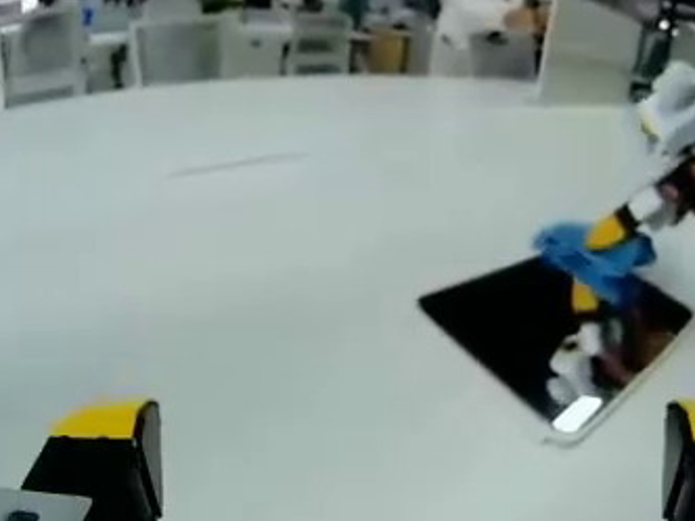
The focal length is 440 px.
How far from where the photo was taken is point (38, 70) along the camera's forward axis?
163.8cm

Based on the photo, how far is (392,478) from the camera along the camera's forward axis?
0.724ft

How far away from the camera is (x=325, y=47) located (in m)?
3.331

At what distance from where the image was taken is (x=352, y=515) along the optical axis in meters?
0.200

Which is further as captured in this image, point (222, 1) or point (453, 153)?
point (222, 1)

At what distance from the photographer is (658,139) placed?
1.039ft

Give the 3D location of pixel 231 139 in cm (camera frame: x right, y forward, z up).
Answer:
(-19.0, 68.1, 19.0)

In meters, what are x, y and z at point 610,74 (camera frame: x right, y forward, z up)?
(0.951, 1.308, 0.663)

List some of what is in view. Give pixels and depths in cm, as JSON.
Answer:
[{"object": "large white tabletop", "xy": [231, 264], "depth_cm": 38.5}]

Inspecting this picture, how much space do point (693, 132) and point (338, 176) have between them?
16.68 inches

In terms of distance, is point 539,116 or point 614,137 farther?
point 539,116

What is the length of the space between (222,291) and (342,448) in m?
0.169

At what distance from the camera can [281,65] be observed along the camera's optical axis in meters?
3.036

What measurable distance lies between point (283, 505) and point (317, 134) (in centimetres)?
62.6

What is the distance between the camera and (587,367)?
0.286m

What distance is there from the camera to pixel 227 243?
41.4 centimetres

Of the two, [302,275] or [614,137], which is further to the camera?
[614,137]

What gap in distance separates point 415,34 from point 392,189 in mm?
4130
